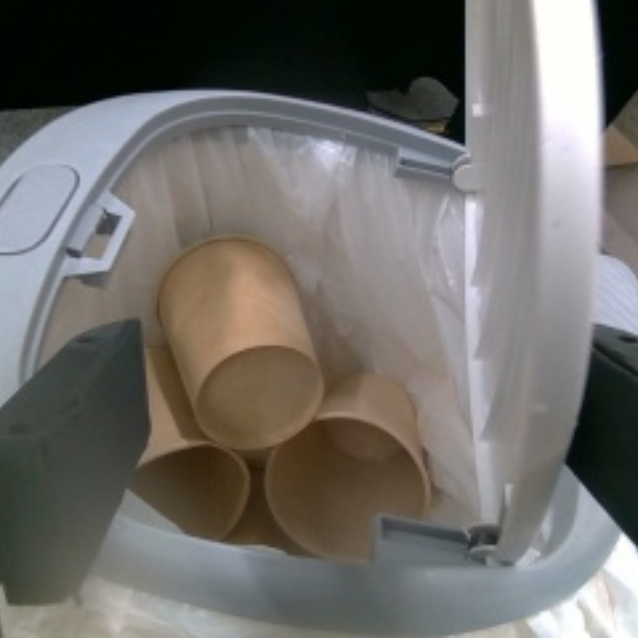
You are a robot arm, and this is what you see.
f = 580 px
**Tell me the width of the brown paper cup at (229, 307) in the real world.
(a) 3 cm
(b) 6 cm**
b

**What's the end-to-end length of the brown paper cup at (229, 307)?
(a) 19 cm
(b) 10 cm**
b

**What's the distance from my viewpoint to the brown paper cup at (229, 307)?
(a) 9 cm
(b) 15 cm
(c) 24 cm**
c

